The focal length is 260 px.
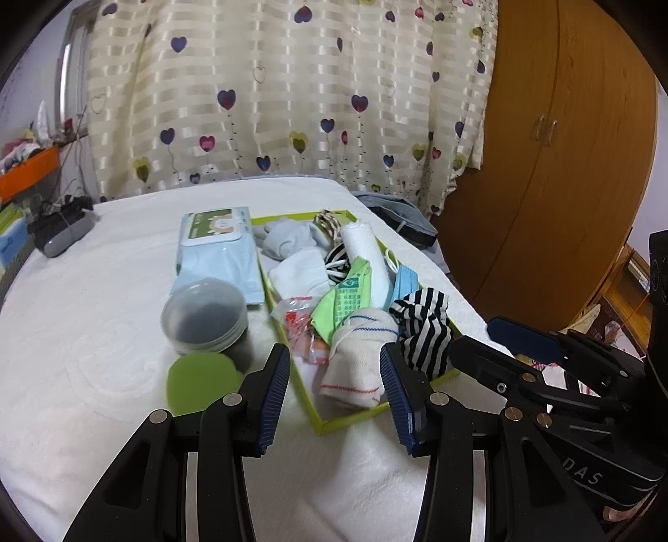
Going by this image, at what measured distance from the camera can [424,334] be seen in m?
0.182

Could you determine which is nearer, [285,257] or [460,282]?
[285,257]

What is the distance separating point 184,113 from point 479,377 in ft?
2.539

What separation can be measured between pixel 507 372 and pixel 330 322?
0.140 m

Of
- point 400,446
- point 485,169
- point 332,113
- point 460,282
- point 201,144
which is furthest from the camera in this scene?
point 460,282

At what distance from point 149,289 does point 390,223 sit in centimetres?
62.6

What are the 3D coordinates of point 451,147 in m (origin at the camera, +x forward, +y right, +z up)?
(0.786, 0.440, 0.505)

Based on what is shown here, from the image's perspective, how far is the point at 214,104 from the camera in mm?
530

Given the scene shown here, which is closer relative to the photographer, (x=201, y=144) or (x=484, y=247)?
(x=201, y=144)

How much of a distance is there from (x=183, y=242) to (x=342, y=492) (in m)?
0.251

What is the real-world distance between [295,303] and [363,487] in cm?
16.1

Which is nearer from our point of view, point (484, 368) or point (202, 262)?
point (484, 368)

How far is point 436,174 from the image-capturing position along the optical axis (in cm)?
89.0

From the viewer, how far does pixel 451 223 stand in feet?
3.342

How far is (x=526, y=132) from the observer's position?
0.582 meters

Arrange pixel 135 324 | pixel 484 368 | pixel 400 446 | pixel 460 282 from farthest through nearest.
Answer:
pixel 460 282, pixel 135 324, pixel 400 446, pixel 484 368

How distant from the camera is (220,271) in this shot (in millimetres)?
217

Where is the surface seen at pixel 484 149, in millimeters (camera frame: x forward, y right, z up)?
(775, 587, 521)

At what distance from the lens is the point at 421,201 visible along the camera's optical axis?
1.020 m

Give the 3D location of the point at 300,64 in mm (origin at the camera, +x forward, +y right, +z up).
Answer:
(521, -92, 610)

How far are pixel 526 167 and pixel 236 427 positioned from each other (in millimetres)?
1003

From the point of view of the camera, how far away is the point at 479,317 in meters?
0.287

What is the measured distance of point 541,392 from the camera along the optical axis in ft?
0.229
